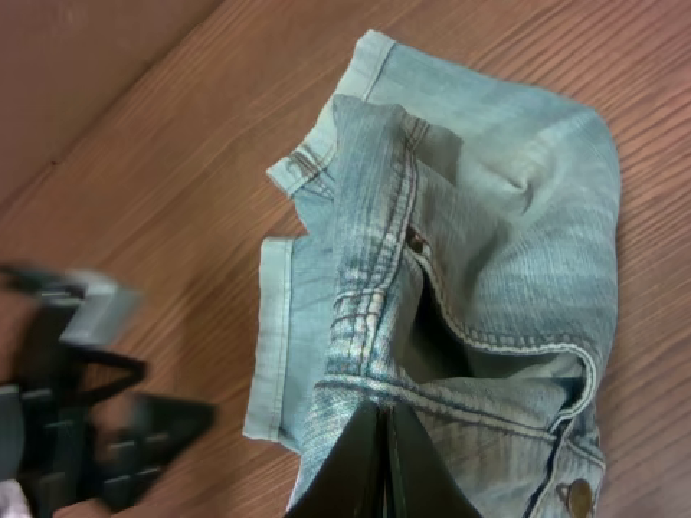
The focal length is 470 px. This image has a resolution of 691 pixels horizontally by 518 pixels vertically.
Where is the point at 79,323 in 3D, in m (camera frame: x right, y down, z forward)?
(-0.161, 0.039, 0.296)

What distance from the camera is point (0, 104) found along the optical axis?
1.682 feet

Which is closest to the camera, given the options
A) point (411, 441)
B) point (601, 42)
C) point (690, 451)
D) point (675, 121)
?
point (411, 441)

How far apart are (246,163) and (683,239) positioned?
0.410 meters

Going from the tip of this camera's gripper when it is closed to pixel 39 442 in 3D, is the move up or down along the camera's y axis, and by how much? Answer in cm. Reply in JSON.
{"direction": "down", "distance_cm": 7.1}

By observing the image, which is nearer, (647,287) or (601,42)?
(647,287)

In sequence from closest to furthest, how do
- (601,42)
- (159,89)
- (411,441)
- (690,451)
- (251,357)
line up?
1. (411,441)
2. (690,451)
3. (601,42)
4. (251,357)
5. (159,89)

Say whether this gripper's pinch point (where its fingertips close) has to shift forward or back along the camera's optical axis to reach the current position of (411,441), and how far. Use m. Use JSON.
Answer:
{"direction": "back", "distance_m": 0.022}

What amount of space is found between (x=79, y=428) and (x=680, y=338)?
0.413m

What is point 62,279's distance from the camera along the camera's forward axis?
301mm

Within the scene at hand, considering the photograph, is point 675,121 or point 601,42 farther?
point 601,42

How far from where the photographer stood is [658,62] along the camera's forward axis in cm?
35.7

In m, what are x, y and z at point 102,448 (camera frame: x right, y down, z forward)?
(-0.142, 0.111, 0.286)

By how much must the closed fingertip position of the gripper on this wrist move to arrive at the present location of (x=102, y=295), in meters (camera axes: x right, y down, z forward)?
(-0.157, -0.012, 0.206)

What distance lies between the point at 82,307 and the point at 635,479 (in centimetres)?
40.5

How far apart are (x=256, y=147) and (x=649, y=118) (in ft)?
1.209

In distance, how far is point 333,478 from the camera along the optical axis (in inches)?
2.46

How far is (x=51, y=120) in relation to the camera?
56.5 cm

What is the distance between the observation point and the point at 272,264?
0.477 metres

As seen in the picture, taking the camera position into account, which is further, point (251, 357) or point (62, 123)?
point (62, 123)

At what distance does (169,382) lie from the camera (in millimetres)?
515

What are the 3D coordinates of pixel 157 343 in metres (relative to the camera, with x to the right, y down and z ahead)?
(-0.203, 0.092, 0.526)

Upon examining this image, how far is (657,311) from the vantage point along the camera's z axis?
0.340 m

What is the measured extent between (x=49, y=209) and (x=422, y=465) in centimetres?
67.6

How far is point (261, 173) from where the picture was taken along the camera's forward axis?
0.496 m

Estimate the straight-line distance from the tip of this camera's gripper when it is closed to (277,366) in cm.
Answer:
38.2

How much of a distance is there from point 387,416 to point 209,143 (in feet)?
1.616
